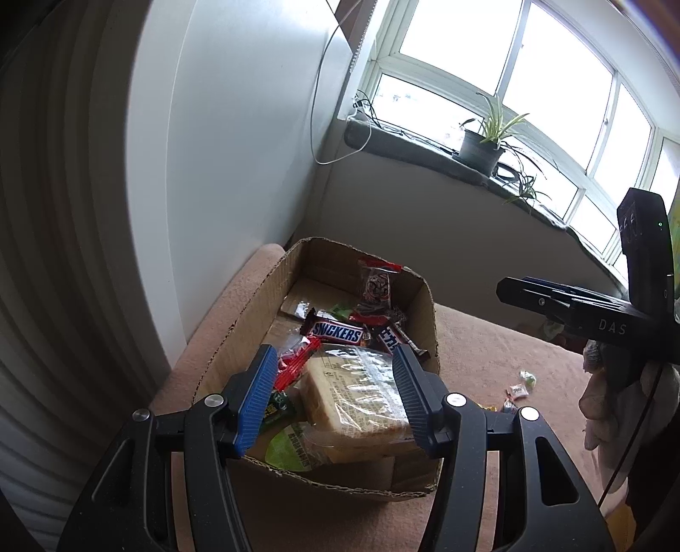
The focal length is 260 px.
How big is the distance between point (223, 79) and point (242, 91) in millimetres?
36

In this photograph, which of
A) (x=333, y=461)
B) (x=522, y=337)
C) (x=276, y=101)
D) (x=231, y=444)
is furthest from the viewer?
(x=522, y=337)

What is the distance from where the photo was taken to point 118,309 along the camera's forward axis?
0.511 feet

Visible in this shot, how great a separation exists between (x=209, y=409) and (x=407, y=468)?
173mm

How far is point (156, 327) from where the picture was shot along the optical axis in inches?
6.32

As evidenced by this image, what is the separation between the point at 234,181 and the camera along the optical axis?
0.241 m

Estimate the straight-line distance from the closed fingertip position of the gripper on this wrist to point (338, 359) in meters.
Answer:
0.072

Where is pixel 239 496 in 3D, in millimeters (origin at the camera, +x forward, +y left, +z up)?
(135, 71, -158)

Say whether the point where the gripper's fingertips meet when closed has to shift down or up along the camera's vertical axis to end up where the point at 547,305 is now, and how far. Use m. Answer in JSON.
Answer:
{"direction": "up", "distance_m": 0.020}

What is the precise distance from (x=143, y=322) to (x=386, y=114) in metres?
1.489

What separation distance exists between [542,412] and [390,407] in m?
0.323

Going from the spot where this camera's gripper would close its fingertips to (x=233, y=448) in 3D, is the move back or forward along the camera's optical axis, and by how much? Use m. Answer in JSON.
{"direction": "back", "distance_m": 0.069}

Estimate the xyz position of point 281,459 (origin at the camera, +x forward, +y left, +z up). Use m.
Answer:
(0.153, 0.038, -0.126)

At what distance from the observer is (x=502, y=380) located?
0.301 m

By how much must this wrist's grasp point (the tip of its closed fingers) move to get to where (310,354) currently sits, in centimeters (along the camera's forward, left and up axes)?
(6.3, 1.8, -2.0)

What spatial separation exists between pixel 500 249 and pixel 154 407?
3.077ft

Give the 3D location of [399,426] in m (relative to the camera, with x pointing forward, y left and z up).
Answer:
(0.139, -0.039, -0.088)

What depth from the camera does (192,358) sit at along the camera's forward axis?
8.57 inches

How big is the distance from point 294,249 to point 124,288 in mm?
188

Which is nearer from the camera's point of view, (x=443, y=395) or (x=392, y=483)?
(x=443, y=395)

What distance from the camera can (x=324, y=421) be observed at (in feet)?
0.456

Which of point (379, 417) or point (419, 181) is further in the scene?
point (419, 181)

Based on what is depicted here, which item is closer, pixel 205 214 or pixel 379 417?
pixel 379 417

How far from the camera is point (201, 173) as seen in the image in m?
0.174

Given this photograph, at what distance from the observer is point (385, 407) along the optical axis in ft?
0.495

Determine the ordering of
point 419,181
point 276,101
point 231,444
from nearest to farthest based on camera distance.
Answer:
point 231,444 → point 276,101 → point 419,181

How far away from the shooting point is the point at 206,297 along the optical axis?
0.263 metres
